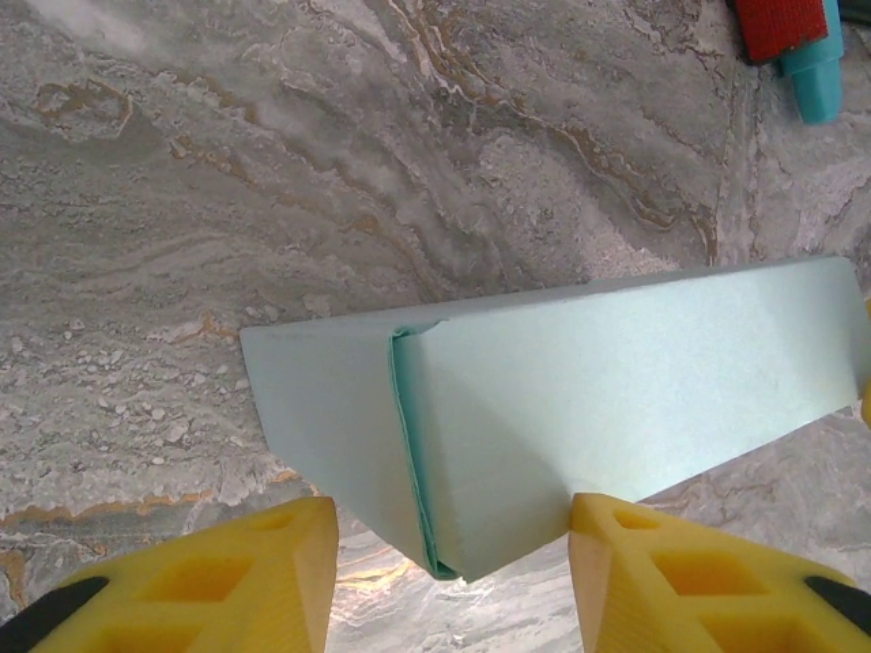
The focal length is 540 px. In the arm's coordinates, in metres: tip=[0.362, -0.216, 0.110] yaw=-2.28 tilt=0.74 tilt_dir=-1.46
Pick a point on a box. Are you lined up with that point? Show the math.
Box: pixel (613, 381)
Going straight down, the gripper lands at: (449, 528)
Offset right in the image ≈ 0.031 m
Offset up in the image ≈ 0.025 m
Image right, in the arm's axes = (cos(yaw), sin(yaw)) = (cos(-2.28), sin(-2.28)) = (-0.651, -0.759)
Image up, in the arm's axes = (-sin(yaw), cos(yaw)) = (0.759, -0.651)
Move = offset right × image right + offset up × image up = 0.031 × (-0.651, -0.759) + 0.025 × (0.759, -0.651) = (-0.001, -0.040) m
New position = tip + move = (0.362, -0.216) + (-0.001, -0.040) = (0.361, -0.256) m
Distance to move = √((-0.001)² + (-0.040)²) = 0.040 m
Lined up (within 0.02 m)? 0.040 ≥ 0.02, so no
